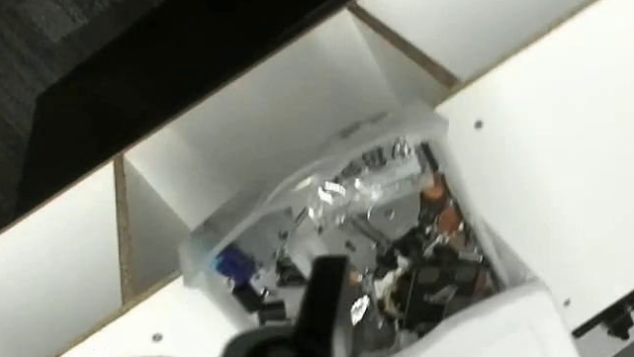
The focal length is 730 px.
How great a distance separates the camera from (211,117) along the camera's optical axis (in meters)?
0.82

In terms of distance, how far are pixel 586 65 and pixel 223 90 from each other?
0.40 metres

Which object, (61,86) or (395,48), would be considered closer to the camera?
(395,48)

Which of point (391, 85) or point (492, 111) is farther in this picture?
point (391, 85)

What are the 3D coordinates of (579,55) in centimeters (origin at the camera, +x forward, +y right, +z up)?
(55.3, 20.3, 9.6)

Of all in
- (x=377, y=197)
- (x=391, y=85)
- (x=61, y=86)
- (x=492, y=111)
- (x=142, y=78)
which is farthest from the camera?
(x=61, y=86)

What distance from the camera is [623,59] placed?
56.4 cm

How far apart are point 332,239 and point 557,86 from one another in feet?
0.81

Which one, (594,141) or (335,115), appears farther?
(335,115)

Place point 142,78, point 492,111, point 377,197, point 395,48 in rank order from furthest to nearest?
point 142,78 → point 395,48 → point 492,111 → point 377,197

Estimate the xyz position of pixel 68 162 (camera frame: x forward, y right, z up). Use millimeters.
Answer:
(907, -288, 16)

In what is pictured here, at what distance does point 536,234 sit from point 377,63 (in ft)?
0.99

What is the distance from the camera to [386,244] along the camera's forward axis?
1.440ft

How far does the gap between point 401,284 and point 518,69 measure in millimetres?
204

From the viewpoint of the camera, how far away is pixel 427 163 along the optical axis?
41.2 cm

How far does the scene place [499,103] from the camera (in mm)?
554

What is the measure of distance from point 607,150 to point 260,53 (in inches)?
15.35

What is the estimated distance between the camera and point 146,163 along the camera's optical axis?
82.4 cm

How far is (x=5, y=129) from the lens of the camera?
1268mm

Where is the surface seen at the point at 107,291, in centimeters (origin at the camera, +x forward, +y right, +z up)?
(87.3, -24.1, -13.2)

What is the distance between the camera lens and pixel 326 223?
422 mm

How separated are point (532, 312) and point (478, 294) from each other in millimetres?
53

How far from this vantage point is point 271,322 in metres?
0.44
